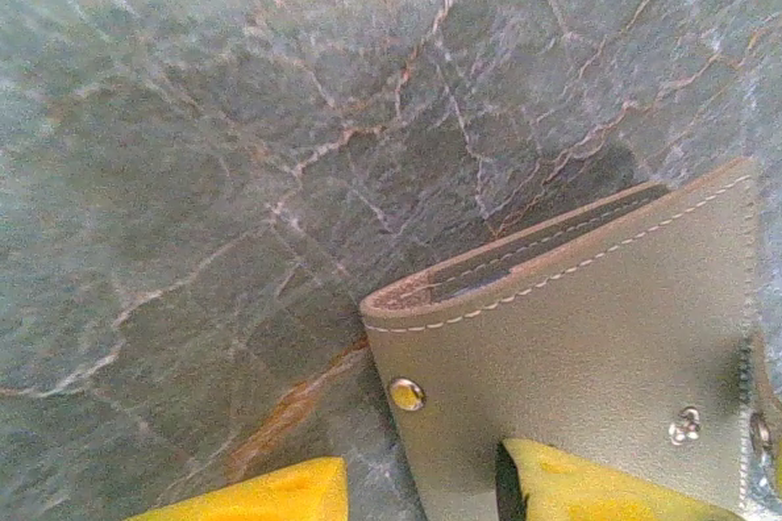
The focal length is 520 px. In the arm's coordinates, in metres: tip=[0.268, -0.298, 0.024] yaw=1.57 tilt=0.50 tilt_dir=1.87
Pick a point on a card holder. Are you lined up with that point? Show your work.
Card holder: pixel (593, 329)
Where the gripper would land: (421, 466)
Error right in the image ≈ 0.027 m
Error up in the image ≈ 0.025 m
Image right, in the arm's axes = (cos(yaw), sin(yaw)) = (cos(1.57), sin(1.57)) = (0.001, 1.000)
Image up, in the arm's axes = (-sin(yaw), cos(yaw)) = (-1.000, 0.001)
Move = error right × image right + error up × image up = 0.027 × (0.001, 1.000) + 0.025 × (-1.000, 0.001) = (-0.025, 0.027) m
New position = tip + move = (0.268, -0.298) + (-0.025, 0.027) = (0.243, -0.271) m
Distance to move = √((-0.025)² + 0.027²) = 0.037 m
Lined up (within 0.02 m)? 0.037 ≥ 0.02, so no
